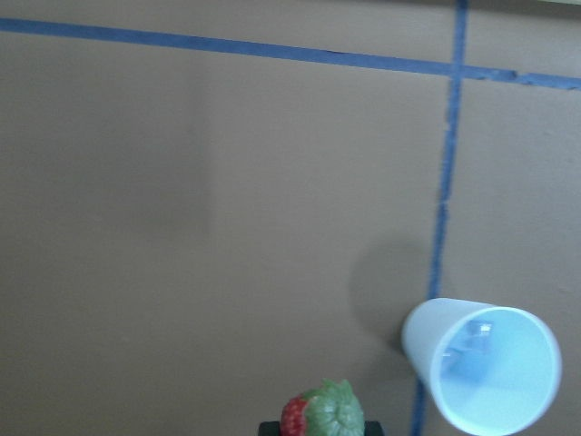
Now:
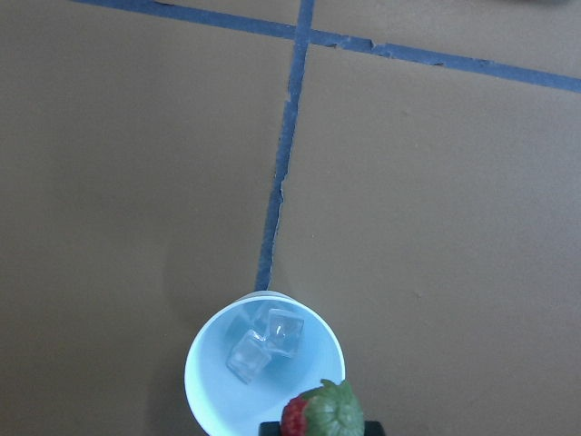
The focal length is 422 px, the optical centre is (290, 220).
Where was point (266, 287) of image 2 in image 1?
[437, 295]
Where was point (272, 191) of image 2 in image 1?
[437, 210]
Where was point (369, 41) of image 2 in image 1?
[513, 72]
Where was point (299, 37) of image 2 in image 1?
[453, 73]
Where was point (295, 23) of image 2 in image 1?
[450, 61]
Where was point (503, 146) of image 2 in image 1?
out of view
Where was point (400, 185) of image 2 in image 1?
[546, 198]
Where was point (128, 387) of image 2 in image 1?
hidden
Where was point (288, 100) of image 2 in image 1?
[447, 129]
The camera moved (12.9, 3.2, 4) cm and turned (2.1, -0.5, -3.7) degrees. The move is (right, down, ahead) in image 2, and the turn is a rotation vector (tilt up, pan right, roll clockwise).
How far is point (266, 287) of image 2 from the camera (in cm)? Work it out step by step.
In image 1: (437, 295)
Lens distortion: small
Corrected for the turn = (437, 295) rotated by (-2.1, 0.5, 3.7) degrees = (437, 321)
Disparity in x = 437 - 266 = 171 px
Pixels from centre = 437 - 290 = 147 px
Depth = (focal length * move right - pixels from centre * move ahead) / disparity = (422 * 12.9 - 147 * 4) / 171 = (5443.8 - 588) / 171 = 4855.8 / 171 = 28.4 cm
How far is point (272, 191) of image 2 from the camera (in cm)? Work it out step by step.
In image 1: (437, 210)
Lens distortion: small
Corrected for the turn = (437, 210) rotated by (-2.1, 0.5, 3.7) degrees = (441, 235)
Disparity in x = 441 - 272 = 169 px
Pixels from centre = 441 - 290 = 151 px
Depth = (focal length * move right - pixels from centre * move ahead) / disparity = (422 * 12.9 - 151 * 4) / 169 = (5443.8 - 604) / 169 = 4839.8 / 169 = 28.6 cm
